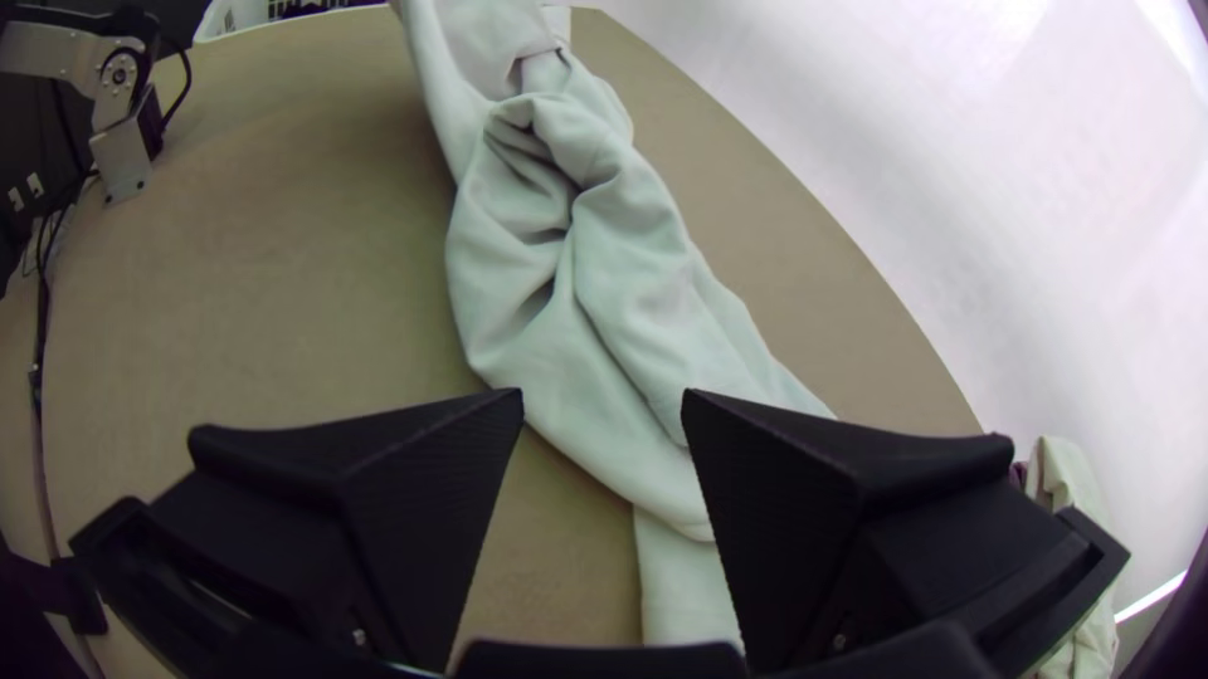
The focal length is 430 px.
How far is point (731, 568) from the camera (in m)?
0.072
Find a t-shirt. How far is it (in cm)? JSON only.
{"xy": [605, 328], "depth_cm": 19.9}
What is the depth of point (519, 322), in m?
0.209
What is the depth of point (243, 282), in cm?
19.1
